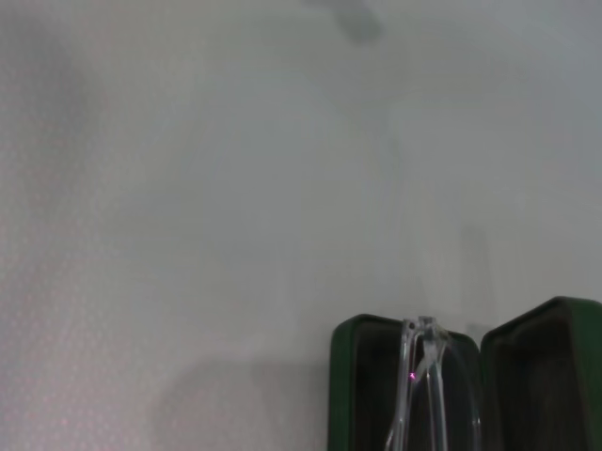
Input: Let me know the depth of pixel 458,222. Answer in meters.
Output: 0.271
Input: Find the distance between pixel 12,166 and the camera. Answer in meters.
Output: 0.183
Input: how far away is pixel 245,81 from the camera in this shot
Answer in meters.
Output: 0.240
